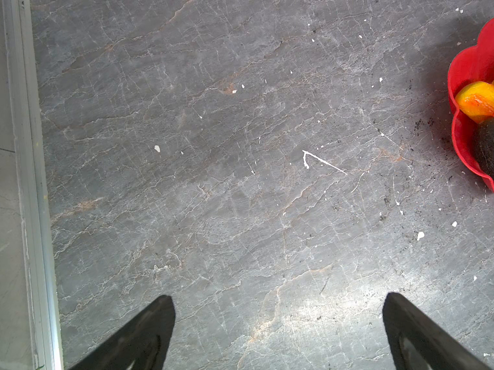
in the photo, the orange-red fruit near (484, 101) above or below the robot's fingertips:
above
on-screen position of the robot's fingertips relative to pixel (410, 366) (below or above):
above
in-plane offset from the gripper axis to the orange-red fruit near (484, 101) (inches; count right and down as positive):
10.6, -2.1
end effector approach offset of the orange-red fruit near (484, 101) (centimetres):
23.3
